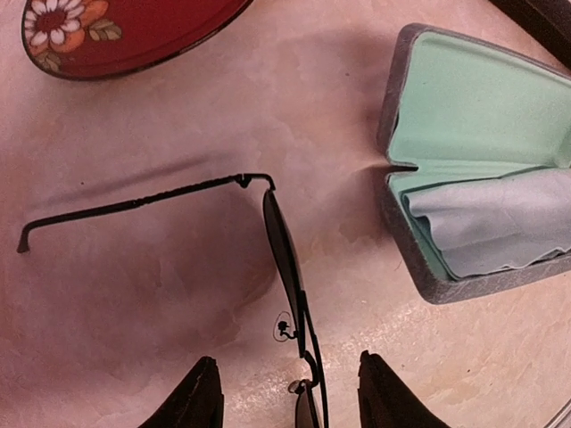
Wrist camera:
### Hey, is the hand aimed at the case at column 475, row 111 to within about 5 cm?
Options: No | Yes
No

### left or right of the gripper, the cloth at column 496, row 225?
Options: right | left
right

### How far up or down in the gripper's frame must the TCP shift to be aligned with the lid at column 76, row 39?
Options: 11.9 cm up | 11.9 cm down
11.9 cm up

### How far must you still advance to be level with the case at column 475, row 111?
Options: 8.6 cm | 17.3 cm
8.6 cm

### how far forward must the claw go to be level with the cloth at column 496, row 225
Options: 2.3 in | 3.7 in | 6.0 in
2.3 in

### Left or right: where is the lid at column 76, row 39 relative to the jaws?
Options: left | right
left

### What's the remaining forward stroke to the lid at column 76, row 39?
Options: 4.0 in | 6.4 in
4.0 in

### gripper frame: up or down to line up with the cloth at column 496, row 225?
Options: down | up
up

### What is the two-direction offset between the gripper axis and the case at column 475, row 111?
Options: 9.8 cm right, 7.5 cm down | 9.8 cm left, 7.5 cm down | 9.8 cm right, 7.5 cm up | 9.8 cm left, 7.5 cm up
9.8 cm right, 7.5 cm up

